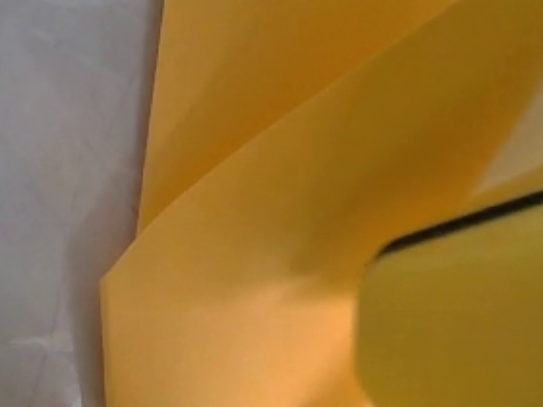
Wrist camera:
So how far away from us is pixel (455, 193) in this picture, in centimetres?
about 11.7 centimetres
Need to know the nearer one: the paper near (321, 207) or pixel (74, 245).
pixel (74, 245)
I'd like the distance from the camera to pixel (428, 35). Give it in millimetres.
about 110 millimetres
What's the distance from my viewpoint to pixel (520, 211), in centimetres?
about 7.8 centimetres
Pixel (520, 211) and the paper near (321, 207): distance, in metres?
about 0.026 metres
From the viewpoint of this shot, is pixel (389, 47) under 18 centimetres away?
yes
